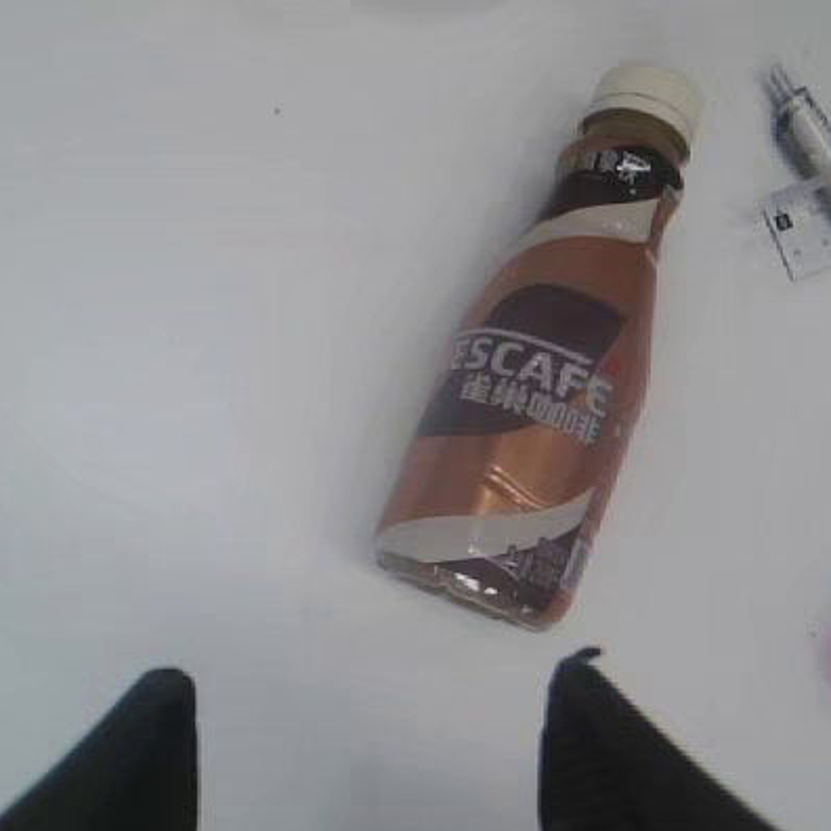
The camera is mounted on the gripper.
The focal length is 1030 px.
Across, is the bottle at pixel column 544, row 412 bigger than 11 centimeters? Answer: Nope
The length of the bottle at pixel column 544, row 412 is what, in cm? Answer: Approx. 16.5 centimeters
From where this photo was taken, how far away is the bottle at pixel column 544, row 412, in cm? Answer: Approx. 26.8 centimeters
